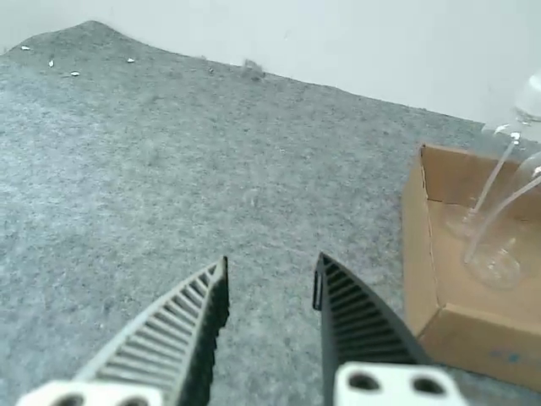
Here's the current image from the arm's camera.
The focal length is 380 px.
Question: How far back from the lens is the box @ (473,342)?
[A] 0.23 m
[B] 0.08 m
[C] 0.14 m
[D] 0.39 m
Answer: A

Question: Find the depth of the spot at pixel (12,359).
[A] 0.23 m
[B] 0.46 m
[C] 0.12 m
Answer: A

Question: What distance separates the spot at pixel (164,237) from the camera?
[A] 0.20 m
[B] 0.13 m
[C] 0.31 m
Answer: C

